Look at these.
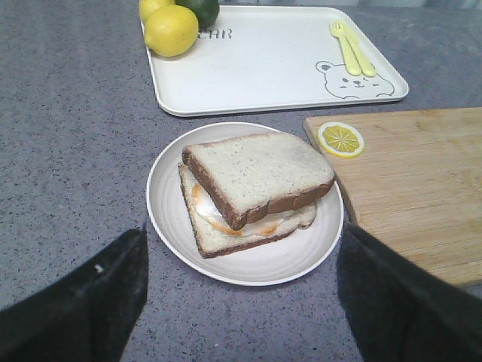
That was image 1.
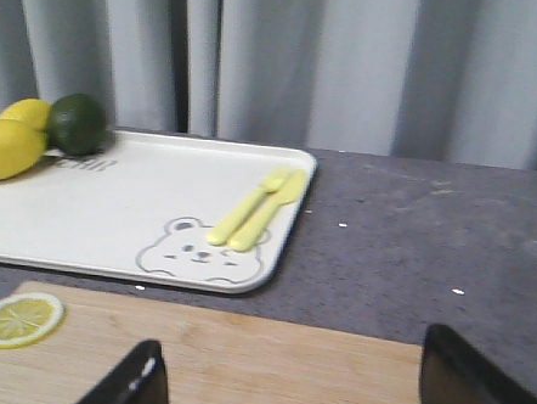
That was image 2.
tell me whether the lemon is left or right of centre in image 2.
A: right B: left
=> B
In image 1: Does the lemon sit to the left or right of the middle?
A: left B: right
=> B
